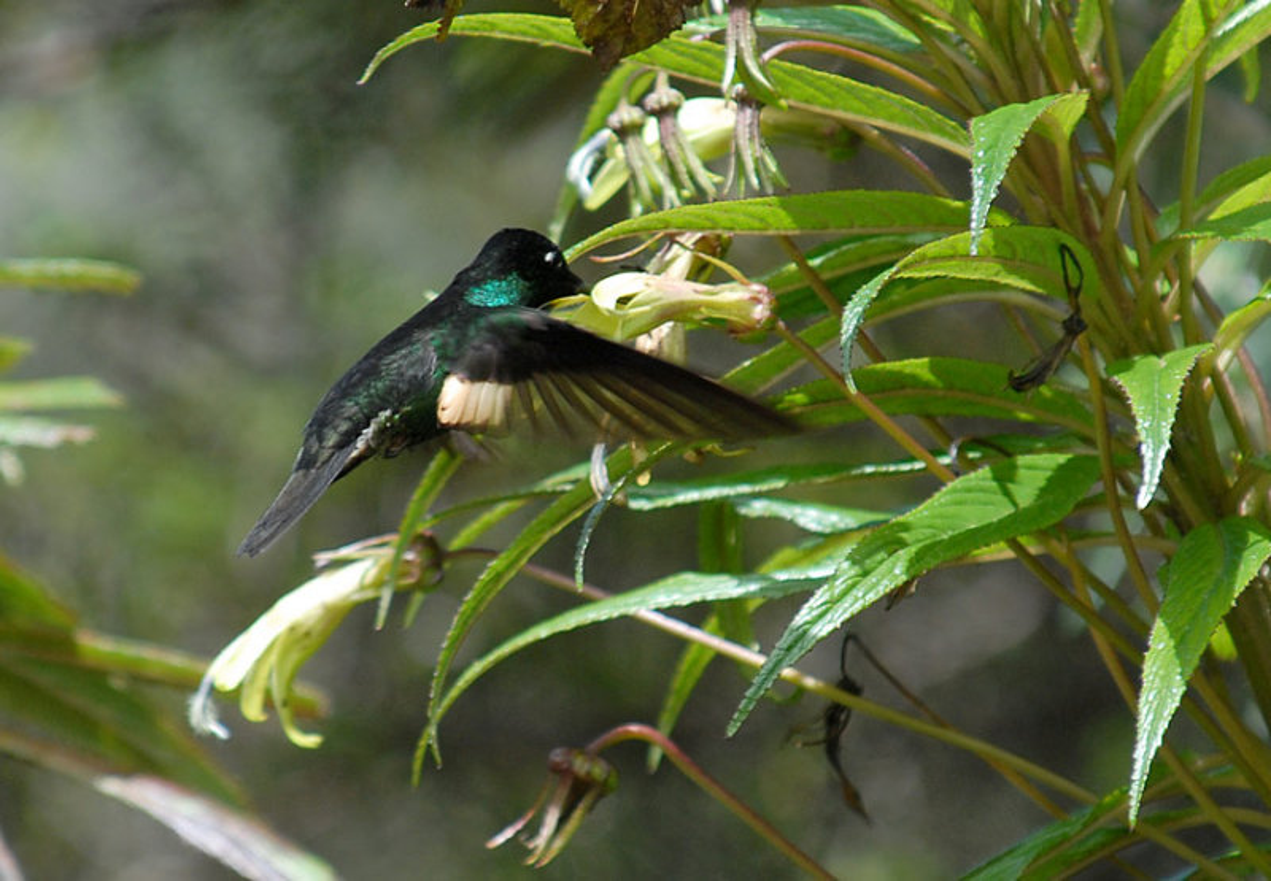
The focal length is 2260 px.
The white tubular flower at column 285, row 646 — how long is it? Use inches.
Approx. 2.5 inches
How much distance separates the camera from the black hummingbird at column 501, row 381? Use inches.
Approx. 21.5 inches
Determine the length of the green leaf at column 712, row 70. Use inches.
Approx. 4.8 inches
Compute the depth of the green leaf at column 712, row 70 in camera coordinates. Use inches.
Approx. 19.2 inches
